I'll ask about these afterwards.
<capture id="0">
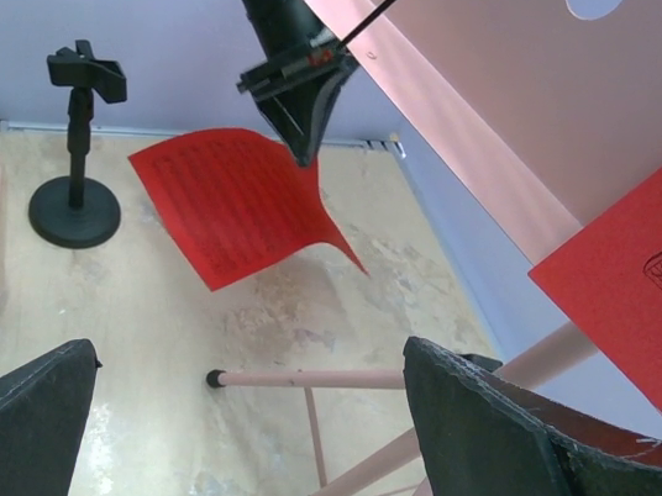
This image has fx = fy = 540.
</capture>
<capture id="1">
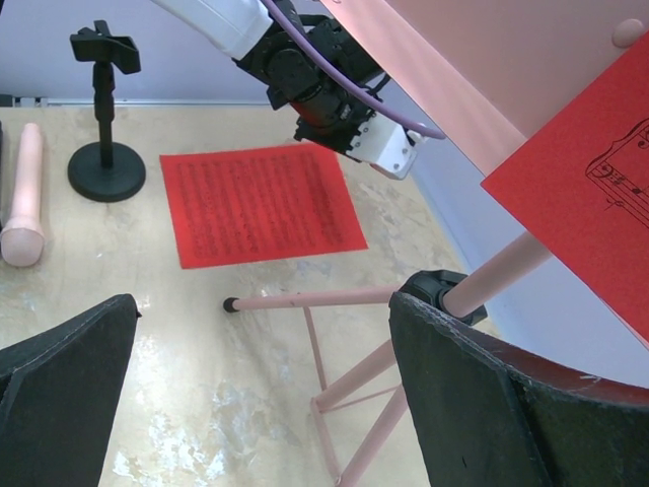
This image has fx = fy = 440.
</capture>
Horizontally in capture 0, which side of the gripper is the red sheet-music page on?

right

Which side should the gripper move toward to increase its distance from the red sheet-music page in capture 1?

left

